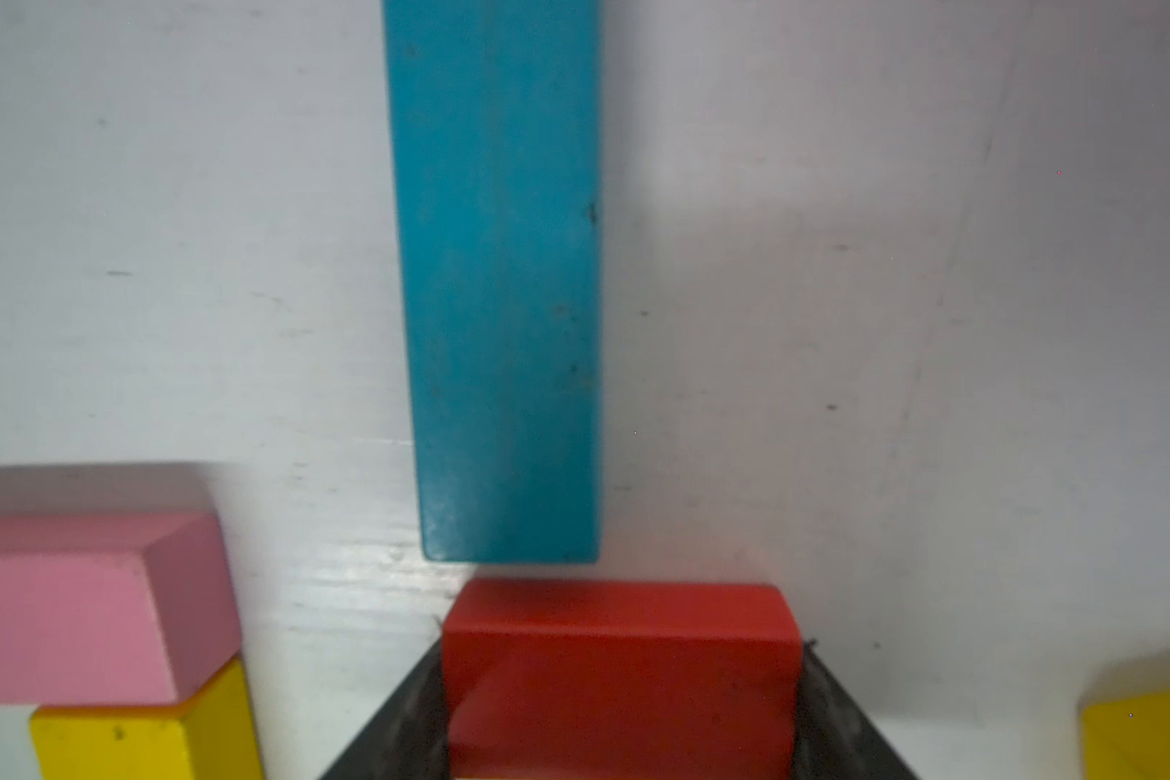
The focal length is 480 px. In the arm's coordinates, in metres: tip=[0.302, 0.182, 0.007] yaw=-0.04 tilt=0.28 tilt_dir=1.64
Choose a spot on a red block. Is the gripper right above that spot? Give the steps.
Red block: pixel (620, 675)
Spot straight below the gripper: (607, 665)
Error right in the image: about 0.003 m
Error up in the image: about 0.012 m, after correcting for the viewing angle (in raw pixels, the point is below the landing spot)
Image right, in the arm's axes = (cos(yaw), sin(yaw)) = (cos(-0.04), sin(-0.04)) = (0.999, -0.040)
Image up, in the arm's axes = (-sin(yaw), cos(yaw)) = (0.040, 0.999)
Move = error right * image right + error up * image up = 0.003 * (0.999, -0.040) + 0.012 * (0.040, 0.999) = (0.003, 0.012) m
Goal = tip + move = (0.302, 0.182) + (0.003, 0.012) = (0.305, 0.194) m
Length of the move = sqrt(0.003^2 + 0.012^2) = 0.012 m
Lined up (within 0.02 m)? 0.012 < 0.02, so yes
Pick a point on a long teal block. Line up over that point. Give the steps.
Long teal block: pixel (501, 259)
Spot straight below the gripper: (607, 665)
Error right in the image: about -0.015 m
Error up in the image: about 0.071 m
Image right, in the arm's axes = (cos(yaw), sin(yaw)) = (cos(-0.04), sin(-0.04)) = (0.999, -0.040)
Image up, in the arm's axes = (-sin(yaw), cos(yaw)) = (0.040, 0.999)
Move = error right * image right + error up * image up = -0.015 * (0.999, -0.040) + 0.071 * (0.040, 0.999) = (-0.012, 0.072) m
Goal = tip + move = (0.302, 0.182) + (-0.012, 0.072) = (0.290, 0.254) m
Length of the move = sqrt((-0.012)^2 + 0.072^2) = 0.073 m
Already lined up (within 0.02 m)? 0.073 >= 0.02, so no
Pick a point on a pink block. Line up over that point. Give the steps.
Pink block: pixel (54, 609)
Spot straight below the gripper: (607, 665)
Error right in the image: about -0.093 m
Error up in the image: about 0.018 m
Image right, in the arm's axes = (cos(yaw), sin(yaw)) = (cos(-0.04), sin(-0.04)) = (0.999, -0.040)
Image up, in the arm's axes = (-sin(yaw), cos(yaw)) = (0.040, 0.999)
Move = error right * image right + error up * image up = -0.093 * (0.999, -0.040) + 0.018 * (0.040, 0.999) = (-0.092, 0.022) m
Goal = tip + move = (0.302, 0.182) + (-0.092, 0.022) = (0.210, 0.204) m
Length of the move = sqrt((-0.092)^2 + 0.022^2) = 0.095 m
Already lined up (within 0.02 m)? 0.095 >= 0.02, so no
